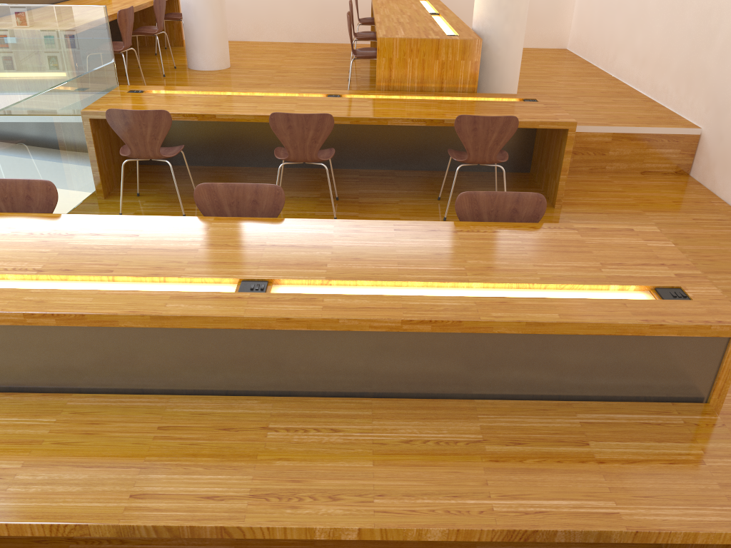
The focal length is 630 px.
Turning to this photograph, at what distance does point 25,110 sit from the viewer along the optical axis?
357 cm

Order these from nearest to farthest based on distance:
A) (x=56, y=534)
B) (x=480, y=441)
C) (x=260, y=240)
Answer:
(x=56, y=534), (x=480, y=441), (x=260, y=240)

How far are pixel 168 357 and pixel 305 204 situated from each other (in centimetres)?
241

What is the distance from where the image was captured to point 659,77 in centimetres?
561

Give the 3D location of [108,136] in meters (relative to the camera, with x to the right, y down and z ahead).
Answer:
(-1.77, -0.95, 4.38)

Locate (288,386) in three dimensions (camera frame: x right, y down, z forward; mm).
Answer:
(-255, 374, 2104)

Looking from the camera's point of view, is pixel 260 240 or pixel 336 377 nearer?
pixel 336 377

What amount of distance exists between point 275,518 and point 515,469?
0.70 metres

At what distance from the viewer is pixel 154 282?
217 centimetres

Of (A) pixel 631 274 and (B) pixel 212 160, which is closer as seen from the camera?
(A) pixel 631 274

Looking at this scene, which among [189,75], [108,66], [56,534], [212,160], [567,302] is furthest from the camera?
[189,75]

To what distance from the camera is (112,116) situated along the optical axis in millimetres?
3764

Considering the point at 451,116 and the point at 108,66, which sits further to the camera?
the point at 108,66

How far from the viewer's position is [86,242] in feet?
7.80

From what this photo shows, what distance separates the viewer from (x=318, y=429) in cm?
197

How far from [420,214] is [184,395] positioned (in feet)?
8.09

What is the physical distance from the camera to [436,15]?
592 cm

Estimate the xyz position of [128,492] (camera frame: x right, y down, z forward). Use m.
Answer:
(-0.65, 0.60, 1.74)

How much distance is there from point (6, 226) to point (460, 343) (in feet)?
5.98

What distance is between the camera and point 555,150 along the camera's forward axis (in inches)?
172

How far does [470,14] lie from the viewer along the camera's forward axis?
25.9 ft

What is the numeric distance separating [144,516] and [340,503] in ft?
1.70

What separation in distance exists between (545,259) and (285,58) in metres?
5.50
